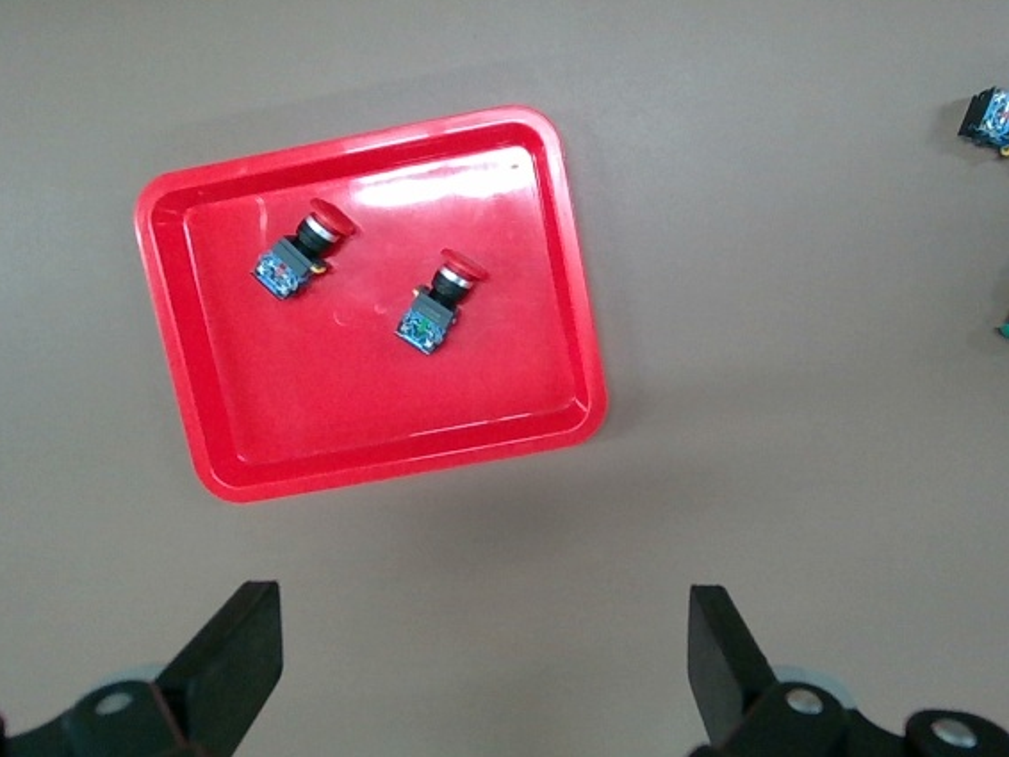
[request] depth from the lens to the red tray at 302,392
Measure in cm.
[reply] 56.9 centimeters from the camera.
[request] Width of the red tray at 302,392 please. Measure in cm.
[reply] Approximately 33.4 centimeters.
